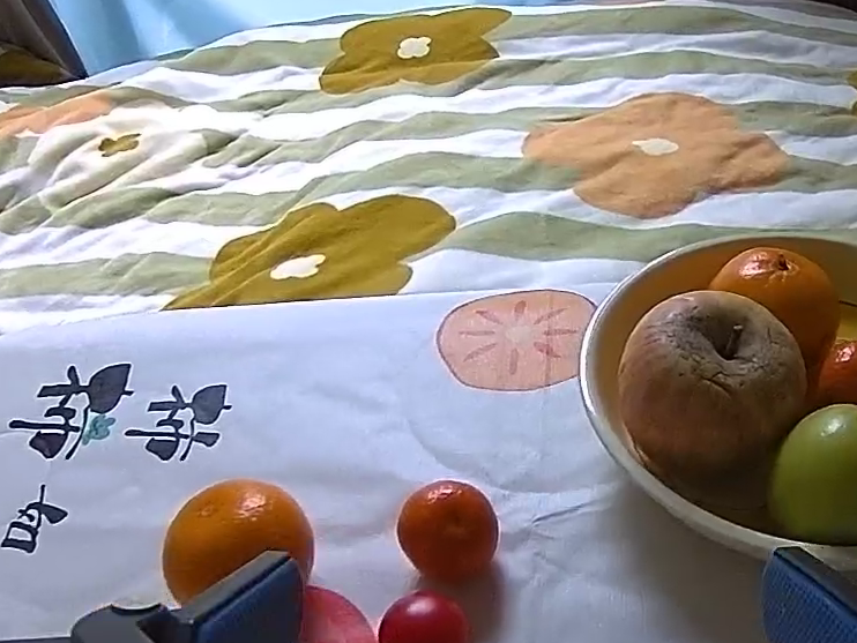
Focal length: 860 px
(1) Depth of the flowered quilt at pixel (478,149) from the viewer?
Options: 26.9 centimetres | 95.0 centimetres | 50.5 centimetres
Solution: 95.0 centimetres
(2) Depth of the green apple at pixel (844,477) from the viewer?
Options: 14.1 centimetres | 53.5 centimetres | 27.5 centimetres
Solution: 27.5 centimetres
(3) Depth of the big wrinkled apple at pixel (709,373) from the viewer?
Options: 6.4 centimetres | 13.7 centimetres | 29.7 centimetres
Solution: 29.7 centimetres
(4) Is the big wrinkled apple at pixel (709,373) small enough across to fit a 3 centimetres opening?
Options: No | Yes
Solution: No
